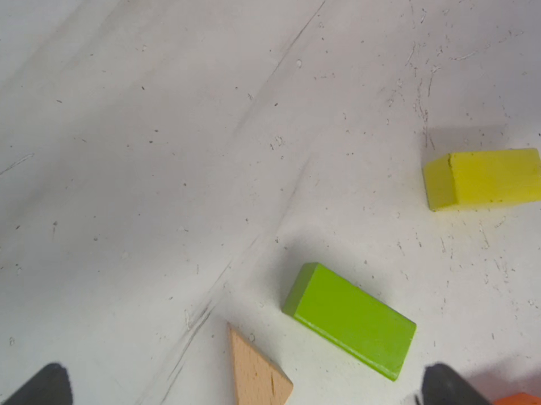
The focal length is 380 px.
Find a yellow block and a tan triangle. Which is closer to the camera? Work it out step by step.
Yellow block: pixel (477, 178), depth ~ 22.5 cm
Tan triangle: pixel (261, 385), depth ~ 18.4 cm
Comparison: 18.4 < 22.5
Answer: tan triangle
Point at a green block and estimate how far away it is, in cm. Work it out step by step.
Position in the image: (326, 303)
Opposite edges: (336, 344), (367, 294)
Size in the image = sqrt((367 - 336)**2 + (344 - 294)**2) = 59 px
Physical size ~ 2.8 cm
Depth = focal length * physical size / size in the image = 380 * 2.8 / 59 = 18.0 cm
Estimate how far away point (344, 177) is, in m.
0.24
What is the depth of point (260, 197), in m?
0.23
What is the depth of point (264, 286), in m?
0.22
